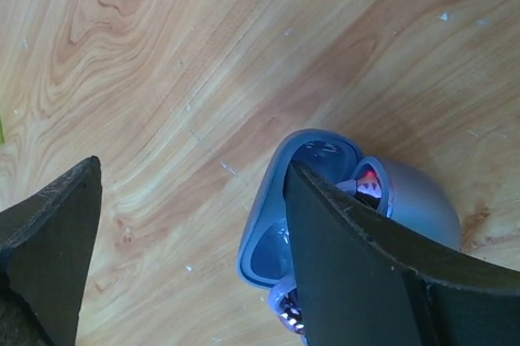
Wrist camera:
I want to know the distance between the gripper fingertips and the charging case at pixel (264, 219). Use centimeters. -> 2.8cm
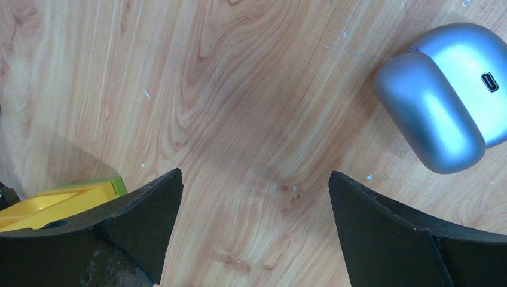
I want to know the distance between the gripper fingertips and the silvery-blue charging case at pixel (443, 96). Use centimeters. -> 9.7cm
